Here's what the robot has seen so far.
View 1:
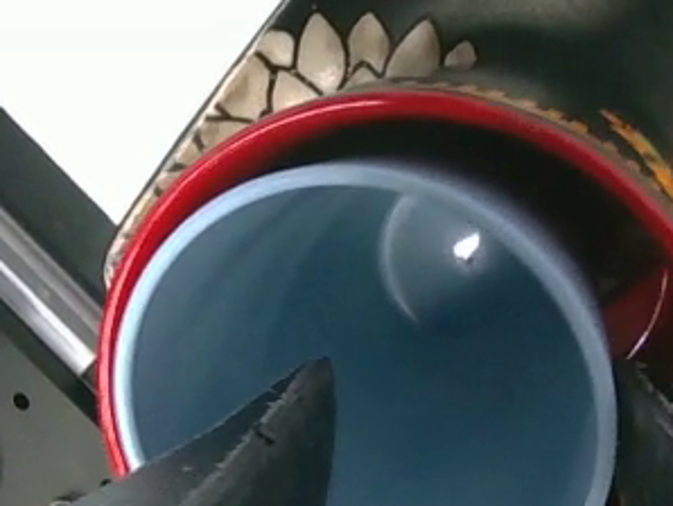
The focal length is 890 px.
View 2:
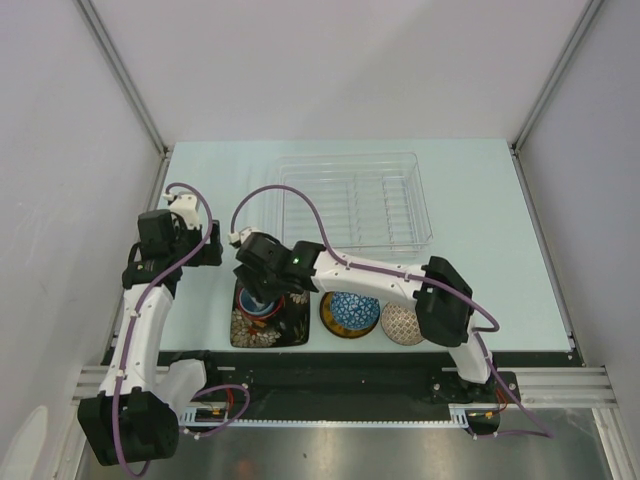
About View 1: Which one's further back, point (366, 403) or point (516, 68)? point (516, 68)
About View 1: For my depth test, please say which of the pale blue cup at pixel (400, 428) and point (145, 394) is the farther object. pale blue cup at pixel (400, 428)
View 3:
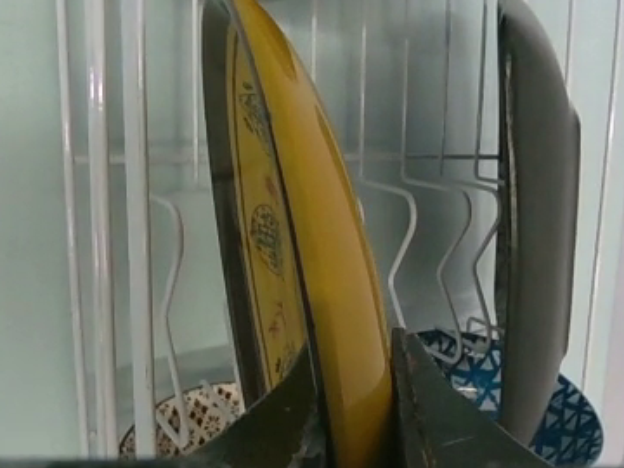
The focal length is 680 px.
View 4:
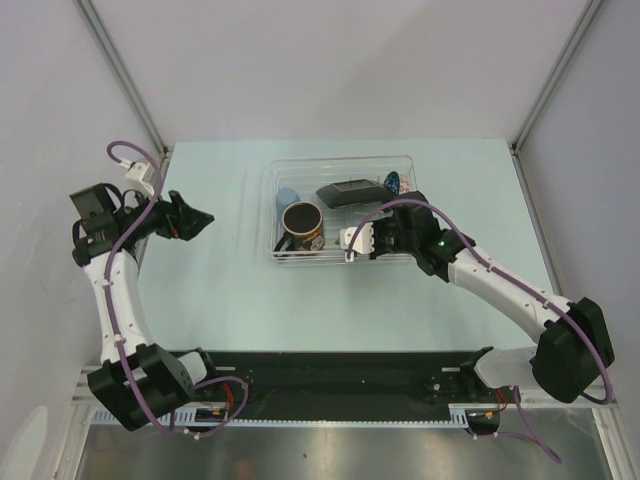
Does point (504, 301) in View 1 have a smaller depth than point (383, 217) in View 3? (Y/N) Y
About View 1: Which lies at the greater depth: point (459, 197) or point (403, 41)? point (403, 41)
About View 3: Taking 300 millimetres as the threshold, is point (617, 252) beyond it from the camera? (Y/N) Y
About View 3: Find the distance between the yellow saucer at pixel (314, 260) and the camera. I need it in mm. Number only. 102
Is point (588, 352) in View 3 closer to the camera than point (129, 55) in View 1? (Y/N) N
